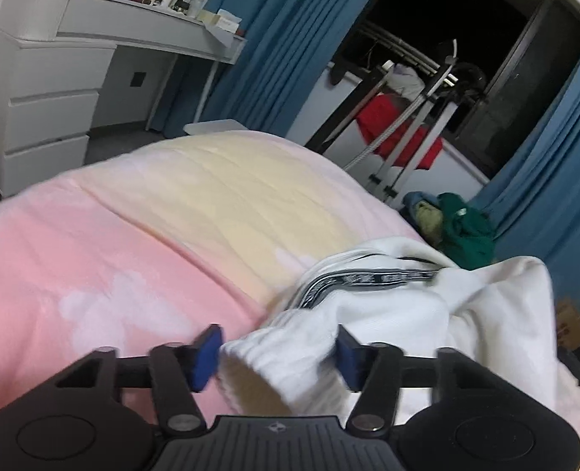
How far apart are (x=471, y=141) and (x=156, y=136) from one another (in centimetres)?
202.3

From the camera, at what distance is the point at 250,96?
1761 mm

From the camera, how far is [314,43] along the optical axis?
1.569 meters

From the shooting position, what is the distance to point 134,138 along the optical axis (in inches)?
69.71

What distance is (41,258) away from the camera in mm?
151

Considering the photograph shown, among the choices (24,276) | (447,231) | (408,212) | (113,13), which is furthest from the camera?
(408,212)

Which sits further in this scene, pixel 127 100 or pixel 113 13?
pixel 127 100

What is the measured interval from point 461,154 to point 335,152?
0.740 metres

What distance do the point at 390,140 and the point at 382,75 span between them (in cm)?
45.8

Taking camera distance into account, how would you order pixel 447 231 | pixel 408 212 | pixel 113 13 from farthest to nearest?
1. pixel 408 212
2. pixel 447 231
3. pixel 113 13

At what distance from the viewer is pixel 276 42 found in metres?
1.642

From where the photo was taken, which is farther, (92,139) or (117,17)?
(92,139)

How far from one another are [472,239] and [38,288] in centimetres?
153.4

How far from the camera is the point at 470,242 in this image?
128.3 cm

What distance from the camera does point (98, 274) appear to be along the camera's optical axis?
16.8 centimetres

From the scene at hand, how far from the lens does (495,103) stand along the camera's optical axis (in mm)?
1520

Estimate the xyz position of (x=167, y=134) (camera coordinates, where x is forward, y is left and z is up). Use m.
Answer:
(1.983, 0.835, 0.708)

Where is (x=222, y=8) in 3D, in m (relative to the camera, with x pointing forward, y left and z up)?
(1.604, 0.409, 1.464)

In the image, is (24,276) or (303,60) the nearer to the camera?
(24,276)

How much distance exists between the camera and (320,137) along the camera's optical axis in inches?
39.18

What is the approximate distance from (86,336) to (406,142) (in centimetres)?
136.2

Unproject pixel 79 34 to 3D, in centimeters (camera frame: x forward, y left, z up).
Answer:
(66.9, 64.1, 64.5)

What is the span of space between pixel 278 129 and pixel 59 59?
1311mm
